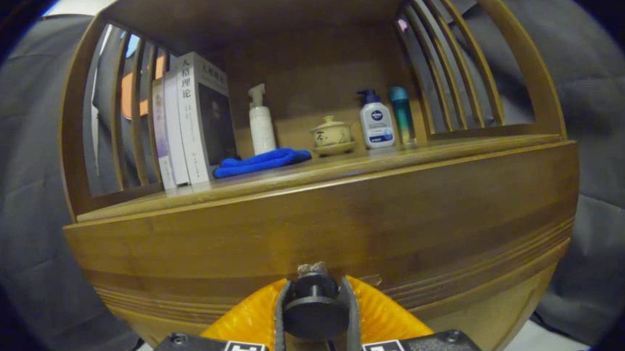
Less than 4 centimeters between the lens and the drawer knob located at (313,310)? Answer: nope
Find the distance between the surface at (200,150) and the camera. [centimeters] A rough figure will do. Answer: Roughly 37 centimeters from the viewpoint.
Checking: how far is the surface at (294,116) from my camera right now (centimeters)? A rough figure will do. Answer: About 55 centimeters.
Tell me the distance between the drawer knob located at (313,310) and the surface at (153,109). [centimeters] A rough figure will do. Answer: It comes to 46 centimeters.
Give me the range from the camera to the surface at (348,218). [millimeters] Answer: Roughly 135 millimeters.
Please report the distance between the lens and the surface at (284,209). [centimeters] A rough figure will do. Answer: 14 centimeters, roughly.
